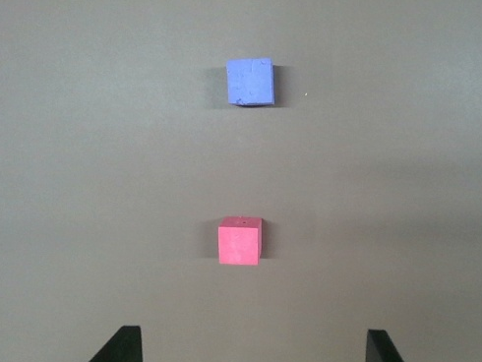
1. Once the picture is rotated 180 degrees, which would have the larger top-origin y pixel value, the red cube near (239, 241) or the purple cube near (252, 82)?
the purple cube
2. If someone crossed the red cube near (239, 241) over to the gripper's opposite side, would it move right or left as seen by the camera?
right
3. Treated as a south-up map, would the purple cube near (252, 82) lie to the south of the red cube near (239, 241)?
yes
